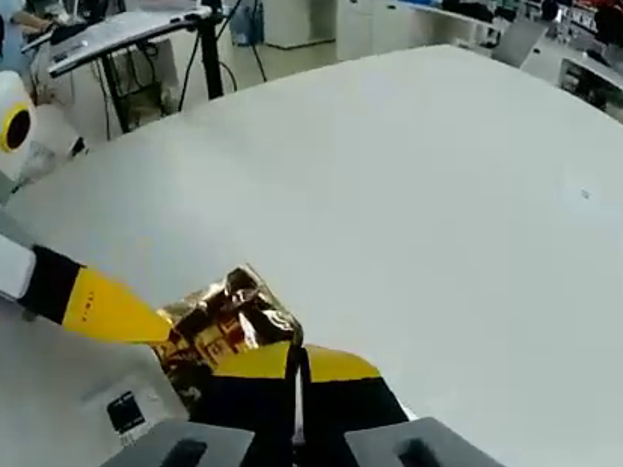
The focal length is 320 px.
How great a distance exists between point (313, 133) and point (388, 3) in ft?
7.707

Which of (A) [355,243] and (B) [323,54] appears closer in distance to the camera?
(A) [355,243]

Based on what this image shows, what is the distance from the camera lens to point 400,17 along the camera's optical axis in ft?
6.351

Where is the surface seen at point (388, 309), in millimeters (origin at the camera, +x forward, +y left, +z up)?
(197, -49, -49)

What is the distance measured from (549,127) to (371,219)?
43.0cm

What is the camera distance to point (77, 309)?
0.308ft

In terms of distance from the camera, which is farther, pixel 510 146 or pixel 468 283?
pixel 510 146

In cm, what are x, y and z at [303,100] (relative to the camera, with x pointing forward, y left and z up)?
(42.6, 1.0, 18.9)

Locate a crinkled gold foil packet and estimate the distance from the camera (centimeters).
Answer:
[227, 314], 13.0 centimeters

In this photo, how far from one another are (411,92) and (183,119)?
35.2cm

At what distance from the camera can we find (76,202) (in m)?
0.266

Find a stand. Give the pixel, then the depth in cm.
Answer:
[211, 62], 59.6 cm

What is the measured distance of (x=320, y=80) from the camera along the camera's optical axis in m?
0.490

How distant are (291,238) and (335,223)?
0.123ft

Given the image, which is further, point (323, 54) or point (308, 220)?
point (323, 54)

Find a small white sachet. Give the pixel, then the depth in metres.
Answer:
[127,413], 0.139 metres

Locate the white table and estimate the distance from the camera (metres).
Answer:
[469, 220], 0.255 metres

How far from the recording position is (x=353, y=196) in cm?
27.6

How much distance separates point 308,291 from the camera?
20.7 cm

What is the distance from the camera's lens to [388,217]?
257mm

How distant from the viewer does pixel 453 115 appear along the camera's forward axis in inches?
16.11
